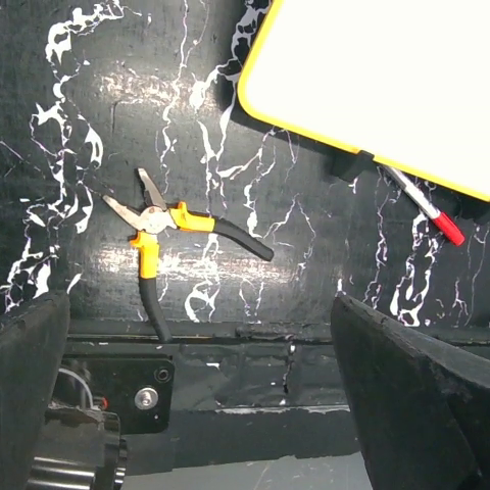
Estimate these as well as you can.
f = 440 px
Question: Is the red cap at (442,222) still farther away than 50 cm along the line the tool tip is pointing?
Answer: no

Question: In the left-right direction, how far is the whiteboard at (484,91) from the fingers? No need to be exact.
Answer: Compared with the fingertips, the whiteboard at (484,91) sits off to the side by 21 cm right.

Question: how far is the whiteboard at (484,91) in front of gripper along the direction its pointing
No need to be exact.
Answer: The forward offset of the whiteboard at (484,91) from the gripper's fingertips along the tool axis is 22 cm.

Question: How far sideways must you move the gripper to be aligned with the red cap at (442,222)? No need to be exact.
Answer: The lateral move that lines the hand up with the red cap at (442,222) is 23 cm right.

